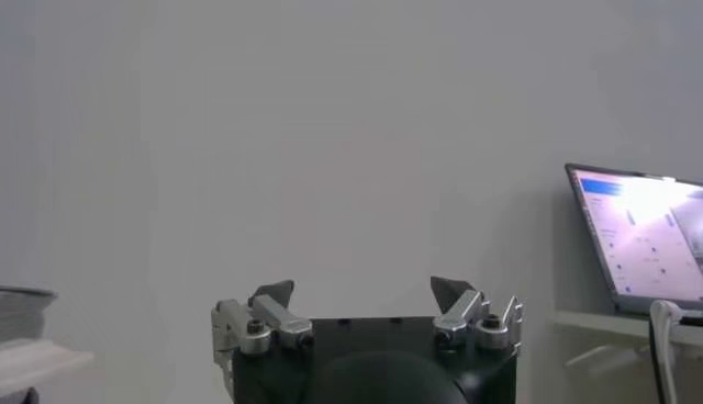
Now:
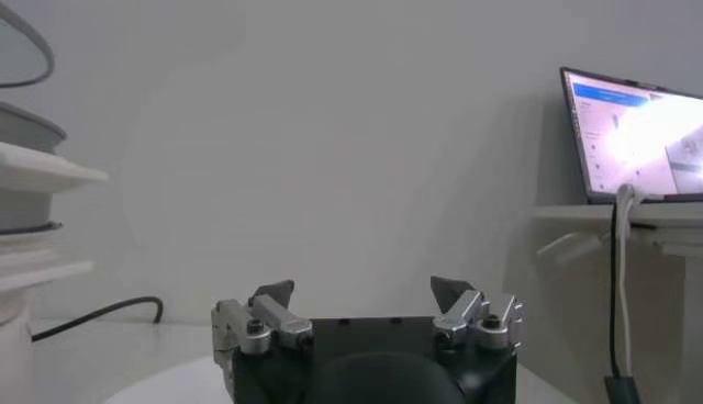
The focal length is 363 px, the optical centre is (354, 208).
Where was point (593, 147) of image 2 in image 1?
[611, 245]
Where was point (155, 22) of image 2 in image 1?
[166, 138]
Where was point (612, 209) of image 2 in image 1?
[648, 325]
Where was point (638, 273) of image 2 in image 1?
[684, 382]
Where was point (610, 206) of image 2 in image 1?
[645, 322]
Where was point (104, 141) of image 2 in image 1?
[107, 256]
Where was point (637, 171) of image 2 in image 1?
[663, 270]
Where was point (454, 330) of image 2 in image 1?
on the gripper
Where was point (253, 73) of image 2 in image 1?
[259, 182]
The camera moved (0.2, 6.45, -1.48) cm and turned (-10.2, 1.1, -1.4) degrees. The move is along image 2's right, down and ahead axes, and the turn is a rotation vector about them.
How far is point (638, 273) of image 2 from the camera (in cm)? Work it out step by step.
Same point in image 1: (684, 382)
Lens distortion: small
With the camera's turn undone = (684, 382) rotated by (10.2, -1.1, 1.4) degrees = (647, 313)
Disparity in y = 313 - 273 = 40 px
Pixels from centre = 313 - 208 = 105 px
Depth = (focal length * move down - pixels from centre * move ahead) / disparity = (363 * 6.45 - 105 * (-1.48)) / 40 = (2341.35 - (-155.4)) / 40 = 2496.75 / 40 = 62.4 cm
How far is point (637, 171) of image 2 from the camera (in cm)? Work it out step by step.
Same point in image 1: (663, 270)
Lens distortion: small
With the camera's turn undone = (663, 270) rotated by (10.2, -1.1, 1.4) degrees = (646, 212)
Disparity in y = 212 - 171 = 41 px
Pixels from centre = 212 - 208 = 4 px
Depth = (focal length * move down - pixels from centre * move ahead) / disparity = (363 * 6.45 - 4 * (-1.48)) / 41 = (2341.35 - (-5.92)) / 41 = 2347.27 / 41 = 57.3 cm
